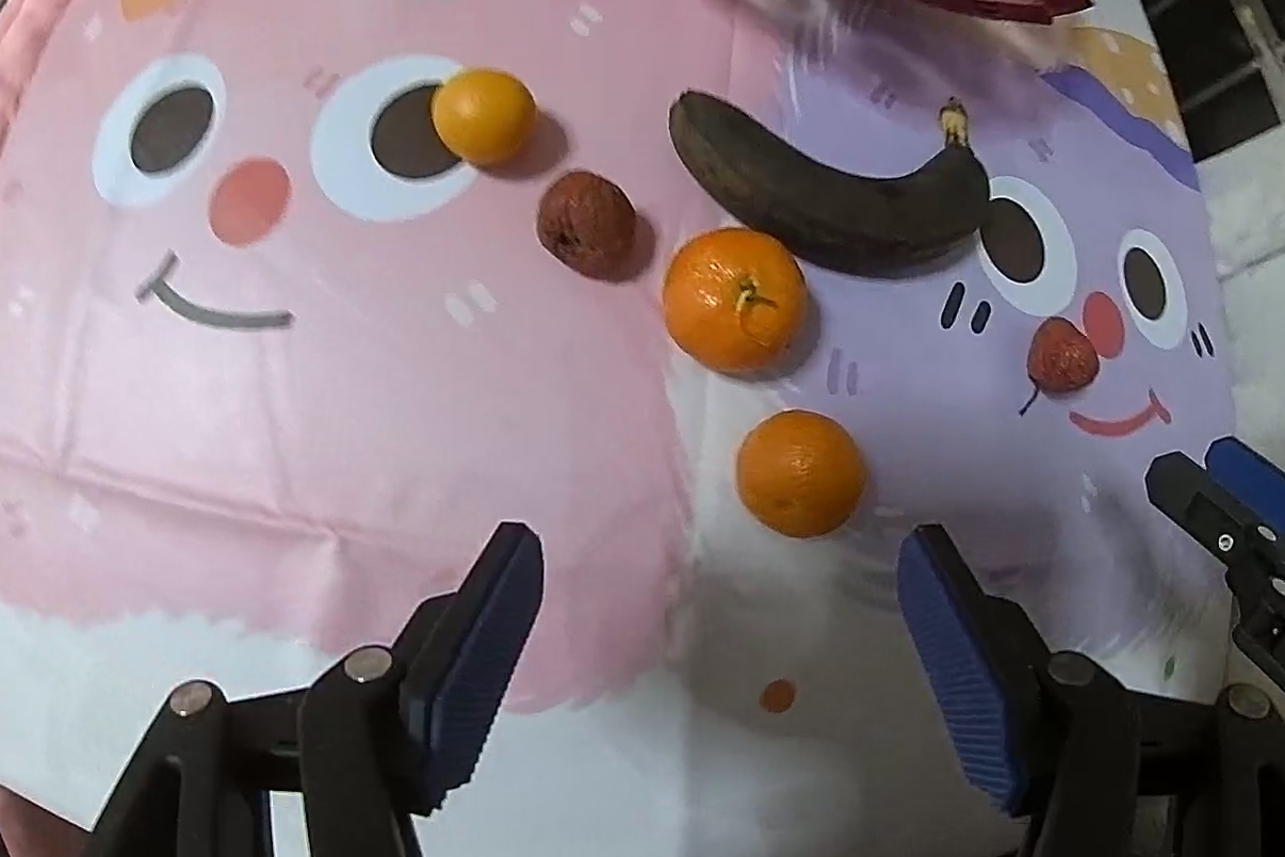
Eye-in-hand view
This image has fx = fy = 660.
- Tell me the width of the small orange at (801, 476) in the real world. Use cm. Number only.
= 4
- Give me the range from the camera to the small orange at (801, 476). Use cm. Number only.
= 19
